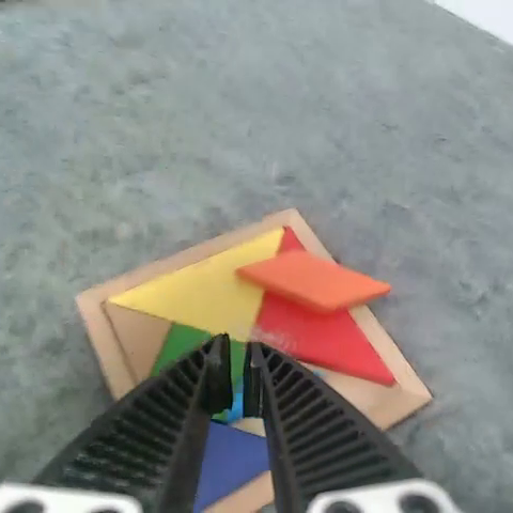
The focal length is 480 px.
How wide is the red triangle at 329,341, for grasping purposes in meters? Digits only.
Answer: 0.03
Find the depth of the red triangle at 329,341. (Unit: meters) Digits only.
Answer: 0.22
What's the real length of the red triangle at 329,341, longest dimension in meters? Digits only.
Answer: 0.05
